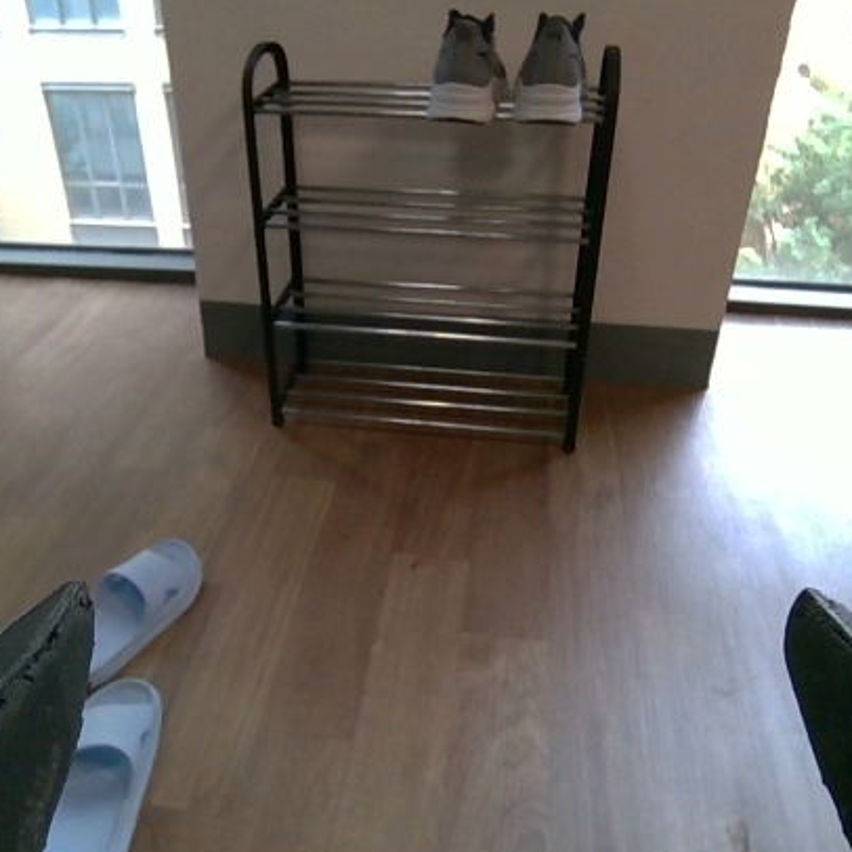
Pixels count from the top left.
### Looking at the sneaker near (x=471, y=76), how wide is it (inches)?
3.3 inches

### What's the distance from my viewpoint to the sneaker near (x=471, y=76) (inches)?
40.0 inches

